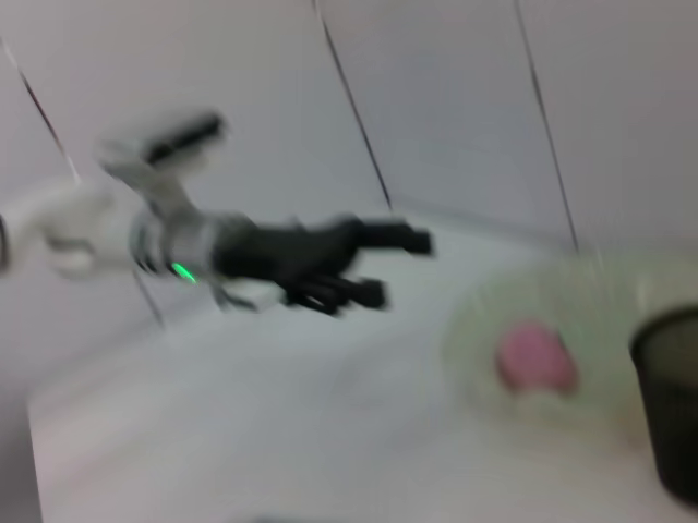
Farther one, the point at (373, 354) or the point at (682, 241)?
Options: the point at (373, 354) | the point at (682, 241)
the point at (373, 354)
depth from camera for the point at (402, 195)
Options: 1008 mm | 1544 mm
1008 mm
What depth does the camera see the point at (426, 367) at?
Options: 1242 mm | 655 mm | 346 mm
655 mm
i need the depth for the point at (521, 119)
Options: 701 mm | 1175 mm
701 mm
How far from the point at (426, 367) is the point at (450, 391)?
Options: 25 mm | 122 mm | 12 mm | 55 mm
55 mm
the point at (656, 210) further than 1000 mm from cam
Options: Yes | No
No
